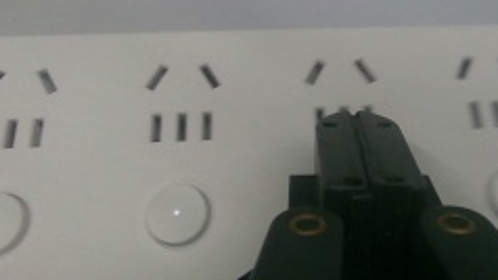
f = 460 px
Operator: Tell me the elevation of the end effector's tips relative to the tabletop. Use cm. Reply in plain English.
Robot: The drop is 3.5 cm.
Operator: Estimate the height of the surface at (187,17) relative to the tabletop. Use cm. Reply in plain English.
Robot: It's 0.0 cm up.
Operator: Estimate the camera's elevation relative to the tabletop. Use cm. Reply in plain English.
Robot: The camera is at 14.2 cm.
